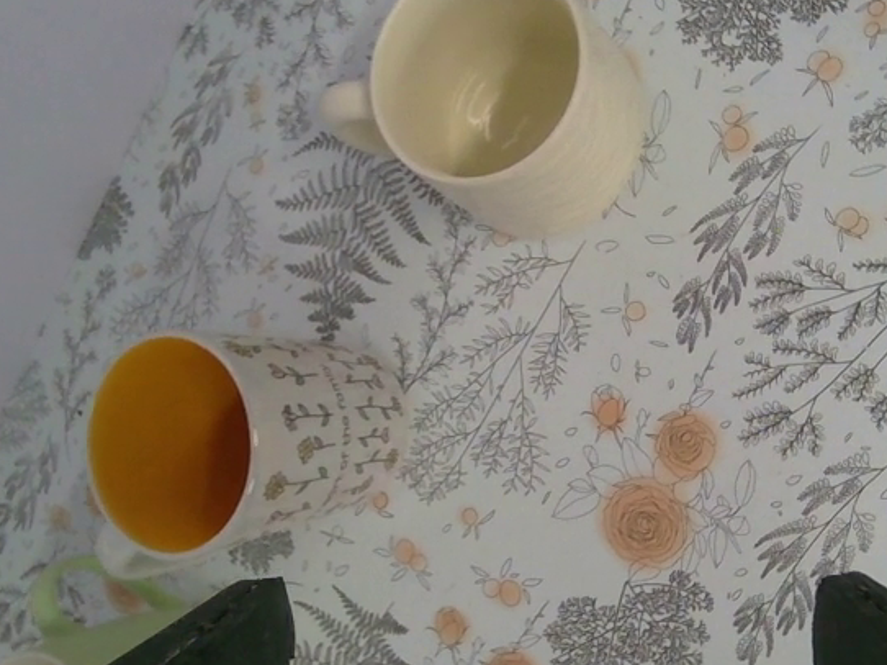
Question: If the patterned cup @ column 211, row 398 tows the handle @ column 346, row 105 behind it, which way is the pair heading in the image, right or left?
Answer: left

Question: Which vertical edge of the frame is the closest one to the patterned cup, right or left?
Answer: left

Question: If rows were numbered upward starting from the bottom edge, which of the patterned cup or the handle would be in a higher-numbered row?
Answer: the handle

